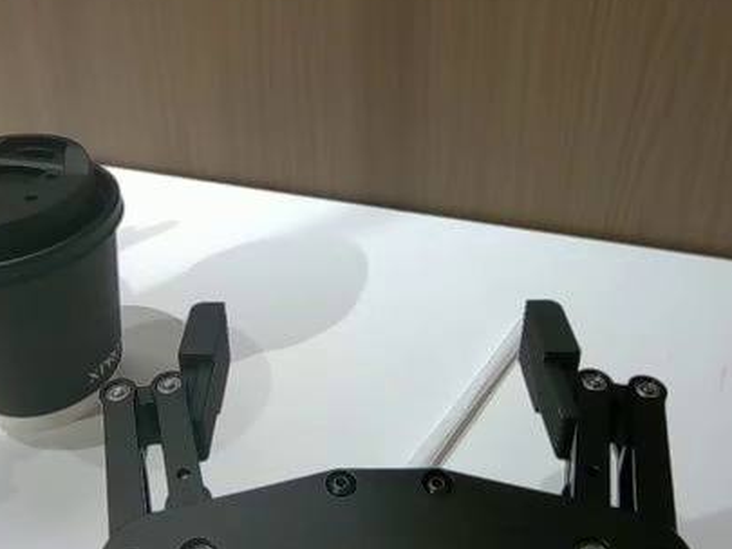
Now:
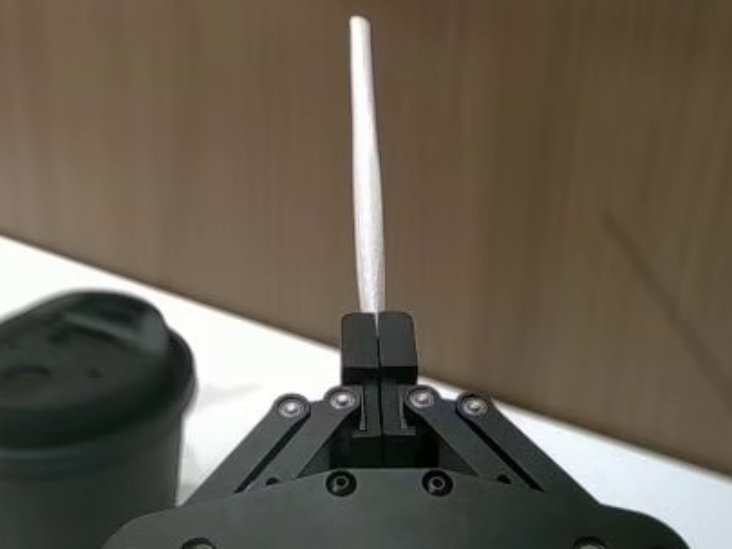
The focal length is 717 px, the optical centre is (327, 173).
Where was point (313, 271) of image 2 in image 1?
[209, 118]
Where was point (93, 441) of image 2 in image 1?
[39, 249]
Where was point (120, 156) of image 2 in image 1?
[1, 33]
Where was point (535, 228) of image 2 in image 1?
[403, 48]
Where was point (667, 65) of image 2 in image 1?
out of view
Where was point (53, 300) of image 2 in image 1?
out of view
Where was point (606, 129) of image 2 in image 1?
out of view
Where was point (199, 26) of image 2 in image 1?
out of view
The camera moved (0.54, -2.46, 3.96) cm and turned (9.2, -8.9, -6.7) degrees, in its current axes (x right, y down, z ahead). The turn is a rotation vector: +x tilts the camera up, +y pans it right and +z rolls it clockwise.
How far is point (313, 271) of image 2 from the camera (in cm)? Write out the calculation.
Match in image 1: (209, 118)
Lens distortion: small
With the camera's turn undone = (209, 118) rotated by (-9.2, 8.9, 6.7) degrees = (322, 227)
Disparity in y = 227 - 271 = -44 px
Pixels from centre = 227 - 173 = 54 px
Depth = (focal length * move down - pixels from centre * move ahead) / disparity = (717 * (-2.46) - 54 * 3.96) / (-44) = (-1763.82 - 213.84) / (-44) = -1977.66 / (-44) = 44.9 cm
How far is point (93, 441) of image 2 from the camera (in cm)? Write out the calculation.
Match in image 1: (39, 249)
Lens distortion: small
With the camera's turn undone = (39, 249) rotated by (-9.2, 8.9, 6.7) degrees = (143, 334)
Disparity in y = 334 - 441 = -107 px
Pixels from centre = 334 - 173 = 161 px
Depth = (focal length * move down - pixels from centre * move ahead) / disparity = (717 * (-2.46) - 161 * 3.96) / (-107) = (-1763.82 - 637.56) / (-107) = -2401.38 / (-107) = 22.4 cm
